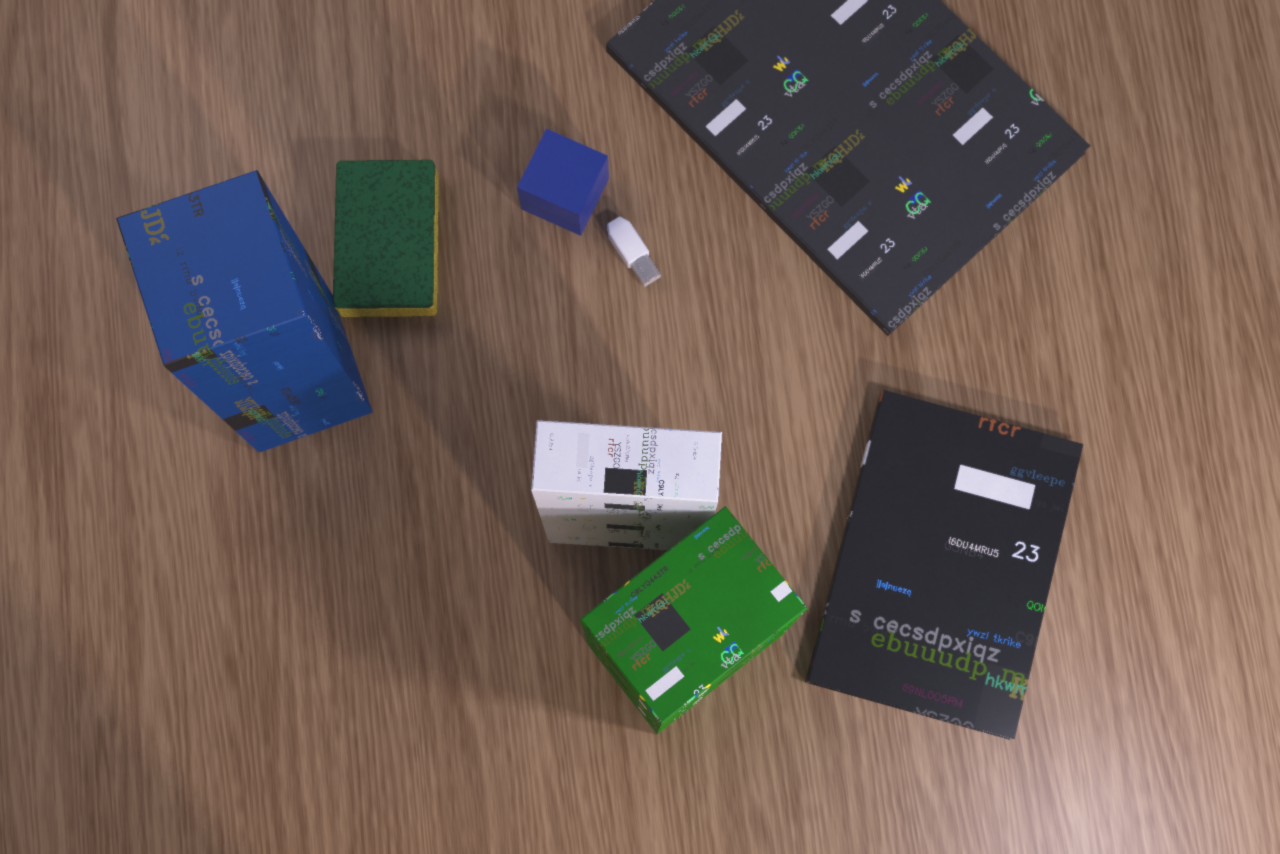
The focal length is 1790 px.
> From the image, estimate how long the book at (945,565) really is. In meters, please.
The estimated length of the book at (945,565) is 0.176 meters.
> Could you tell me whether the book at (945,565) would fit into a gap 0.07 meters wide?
no
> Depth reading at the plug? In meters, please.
Looking through the camera, the plug is about 1.058 meters away.
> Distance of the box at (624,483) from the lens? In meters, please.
The depth of the box at (624,483) is 0.856 meters.
